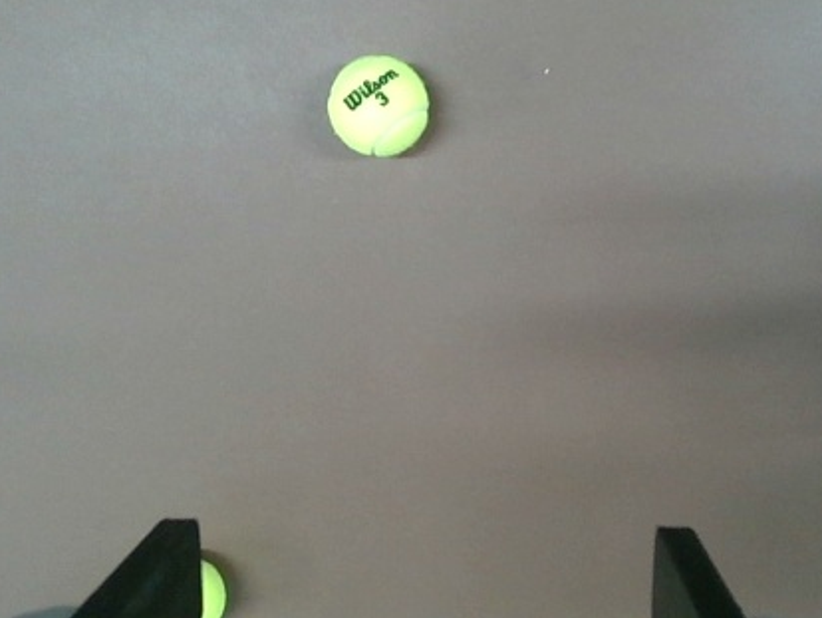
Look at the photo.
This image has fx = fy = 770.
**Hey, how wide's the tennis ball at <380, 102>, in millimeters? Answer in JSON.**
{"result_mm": 67}

